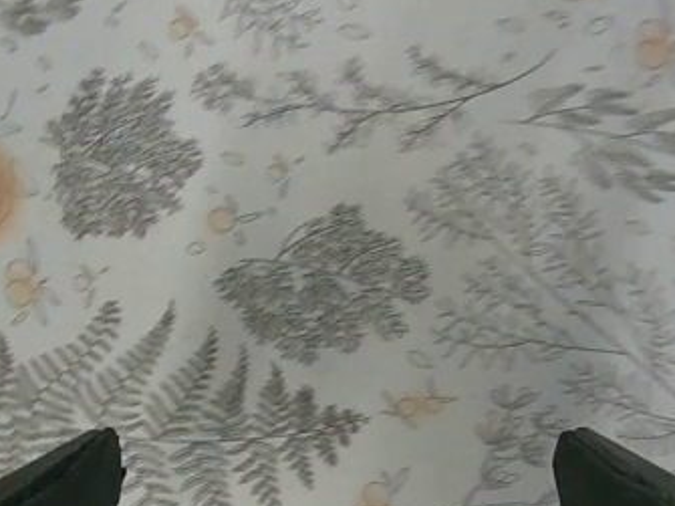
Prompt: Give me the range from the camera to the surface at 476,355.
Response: Approximately 27.9 centimetres.

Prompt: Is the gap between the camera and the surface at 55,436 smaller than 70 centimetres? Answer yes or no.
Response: Yes

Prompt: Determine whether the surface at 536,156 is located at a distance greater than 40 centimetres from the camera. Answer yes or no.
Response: No

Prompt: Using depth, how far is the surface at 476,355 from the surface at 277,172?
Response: About 9.8 centimetres apart.

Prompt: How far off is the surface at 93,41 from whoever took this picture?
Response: 30.3 centimetres from the camera.

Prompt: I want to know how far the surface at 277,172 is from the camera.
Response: That's 29.2 centimetres.

